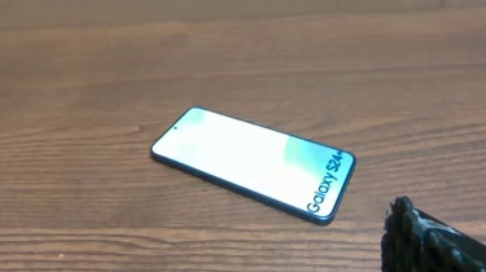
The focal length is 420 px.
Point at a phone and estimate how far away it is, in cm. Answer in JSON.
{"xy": [274, 166], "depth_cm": 33.4}
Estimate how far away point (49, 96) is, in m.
0.473
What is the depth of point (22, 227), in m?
0.313
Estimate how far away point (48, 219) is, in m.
0.317
